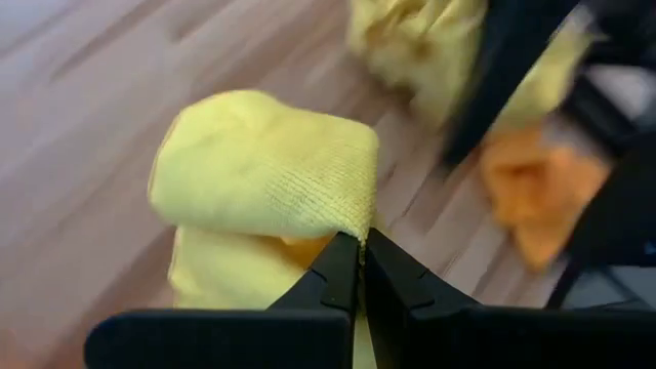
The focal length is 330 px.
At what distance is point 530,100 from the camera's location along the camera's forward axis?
0.33m

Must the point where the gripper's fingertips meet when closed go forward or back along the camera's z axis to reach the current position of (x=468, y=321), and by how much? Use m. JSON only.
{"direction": "back", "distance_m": 0.069}

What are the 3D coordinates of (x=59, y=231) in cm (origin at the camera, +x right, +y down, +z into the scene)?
(-24.8, 4.0, 30.0)

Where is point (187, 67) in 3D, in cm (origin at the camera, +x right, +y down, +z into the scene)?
(-15.6, -13.1, 36.0)

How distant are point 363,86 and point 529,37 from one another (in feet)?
1.07

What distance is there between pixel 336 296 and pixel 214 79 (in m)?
0.36

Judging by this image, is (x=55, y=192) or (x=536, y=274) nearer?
(x=55, y=192)

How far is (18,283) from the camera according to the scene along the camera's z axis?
0.29 m

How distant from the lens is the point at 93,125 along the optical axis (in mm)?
325

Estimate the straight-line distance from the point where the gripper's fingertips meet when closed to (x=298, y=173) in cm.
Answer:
3.3

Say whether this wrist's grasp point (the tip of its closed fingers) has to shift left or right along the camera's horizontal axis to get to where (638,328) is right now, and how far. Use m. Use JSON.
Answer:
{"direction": "right", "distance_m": 0.023}

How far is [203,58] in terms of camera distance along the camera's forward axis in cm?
36.7

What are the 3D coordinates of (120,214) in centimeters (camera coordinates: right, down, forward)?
(-20.2, 2.6, 31.6)

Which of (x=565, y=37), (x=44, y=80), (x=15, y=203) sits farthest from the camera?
(x=565, y=37)

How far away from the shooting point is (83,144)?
0.32 meters

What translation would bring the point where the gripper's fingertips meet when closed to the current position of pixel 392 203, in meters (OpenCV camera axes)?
(0.063, 0.000, 0.284)

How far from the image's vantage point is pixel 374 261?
0.08m

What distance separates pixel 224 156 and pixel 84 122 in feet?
0.91

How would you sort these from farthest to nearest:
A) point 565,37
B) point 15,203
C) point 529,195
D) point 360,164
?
point 529,195 > point 565,37 > point 15,203 > point 360,164

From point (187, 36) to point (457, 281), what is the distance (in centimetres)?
42.0

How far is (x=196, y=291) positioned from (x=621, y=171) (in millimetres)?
175

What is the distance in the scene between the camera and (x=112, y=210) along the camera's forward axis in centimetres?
31.5

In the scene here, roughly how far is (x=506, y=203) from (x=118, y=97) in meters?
0.46

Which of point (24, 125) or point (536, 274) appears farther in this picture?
point (536, 274)

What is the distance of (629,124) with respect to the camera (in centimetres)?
49.9

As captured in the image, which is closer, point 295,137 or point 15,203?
point 295,137

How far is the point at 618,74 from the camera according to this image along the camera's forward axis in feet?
1.76
